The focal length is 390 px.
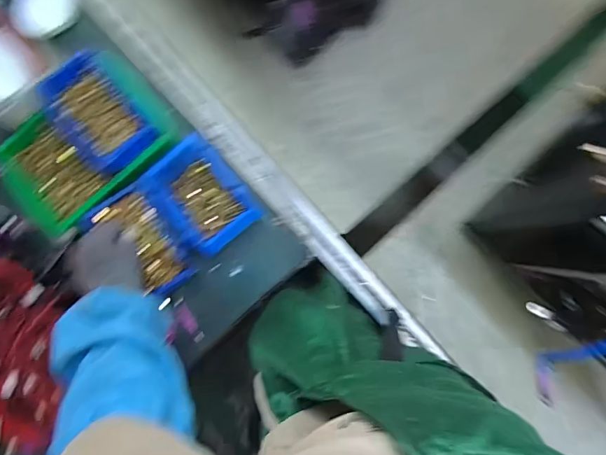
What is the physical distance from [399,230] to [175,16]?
523mm

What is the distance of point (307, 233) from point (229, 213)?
5.15 inches

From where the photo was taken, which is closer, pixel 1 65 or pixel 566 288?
pixel 566 288

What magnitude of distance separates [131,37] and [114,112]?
196mm

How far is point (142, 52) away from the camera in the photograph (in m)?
0.690

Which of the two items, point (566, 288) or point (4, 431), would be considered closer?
point (566, 288)

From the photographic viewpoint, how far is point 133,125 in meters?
0.586

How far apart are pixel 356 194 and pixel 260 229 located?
164mm

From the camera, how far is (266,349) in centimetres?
50.1

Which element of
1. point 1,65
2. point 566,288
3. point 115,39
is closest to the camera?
point 566,288

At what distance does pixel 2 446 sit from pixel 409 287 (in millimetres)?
732

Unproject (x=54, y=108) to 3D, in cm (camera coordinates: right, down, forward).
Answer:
(-37.5, -18.0, 57.4)

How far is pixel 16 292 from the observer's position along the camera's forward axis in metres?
0.604

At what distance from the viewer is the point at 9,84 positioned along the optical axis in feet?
2.024

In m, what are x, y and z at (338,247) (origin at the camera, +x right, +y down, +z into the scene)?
(0.057, 0.033, 0.641)

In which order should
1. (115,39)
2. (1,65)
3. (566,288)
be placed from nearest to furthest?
(566,288) < (1,65) < (115,39)

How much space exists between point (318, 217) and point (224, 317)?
0.226 m

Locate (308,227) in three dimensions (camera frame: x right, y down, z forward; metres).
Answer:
(0.008, 0.000, 0.644)

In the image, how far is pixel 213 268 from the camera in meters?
0.628

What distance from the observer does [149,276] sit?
23.18 inches

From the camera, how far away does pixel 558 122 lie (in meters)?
0.613

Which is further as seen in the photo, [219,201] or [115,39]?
[115,39]

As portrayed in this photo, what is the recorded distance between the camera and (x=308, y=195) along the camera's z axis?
649 millimetres
